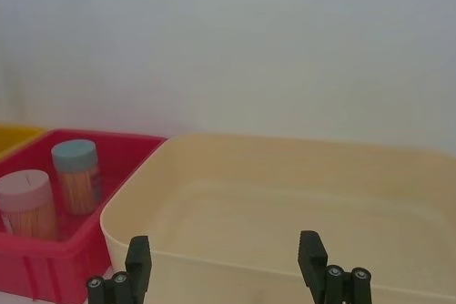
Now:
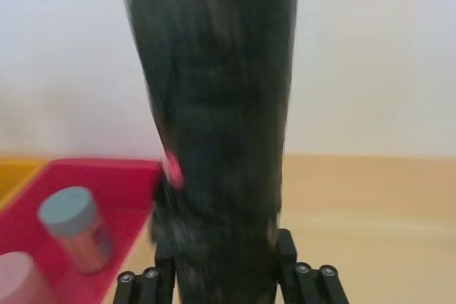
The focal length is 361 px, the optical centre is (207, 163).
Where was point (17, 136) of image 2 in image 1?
[22, 109]
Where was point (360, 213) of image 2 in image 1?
[304, 188]
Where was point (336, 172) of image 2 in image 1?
[287, 151]
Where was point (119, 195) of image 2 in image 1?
[109, 163]
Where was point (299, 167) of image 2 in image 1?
[261, 145]
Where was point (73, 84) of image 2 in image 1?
[88, 65]
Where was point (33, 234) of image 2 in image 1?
hidden
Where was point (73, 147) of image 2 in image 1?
[72, 122]
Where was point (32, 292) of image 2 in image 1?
[46, 197]
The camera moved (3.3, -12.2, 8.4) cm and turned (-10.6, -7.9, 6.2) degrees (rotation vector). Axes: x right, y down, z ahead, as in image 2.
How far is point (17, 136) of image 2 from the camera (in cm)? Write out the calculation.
Same point in image 1: (22, 109)
Lens distortion: small
Without the rotation = (22, 109) rotated by (10.6, 7.9, -6.2) degrees = (67, 61)
Parallax in y = 61 - 136 = -75 px
Pixels from centre = 61 - 163 = -102 px
Depth = (focal length * move down - pixels from centre * move ahead) / parallax = (361 * (-12.2) - (-102) * 8.4) / (-75) = (-4404.2 - (-856.8)) / (-75) = -3547.4 / (-75) = 47.3 cm
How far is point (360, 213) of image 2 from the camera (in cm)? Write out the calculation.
Same point in image 1: (304, 188)
Lens distortion: small
Without the rotation = (304, 188) rotated by (10.6, 7.9, -6.2) degrees = (359, 107)
Parallax in y = 107 - 213 = -106 px
Pixels from centre = 107 - 163 = -56 px
Depth = (focal length * move down - pixels from centre * move ahead) / parallax = (361 * (-12.2) - (-56) * 8.4) / (-106) = (-4404.2 - (-470.4)) / (-106) = -3933.8 / (-106) = 37.1 cm
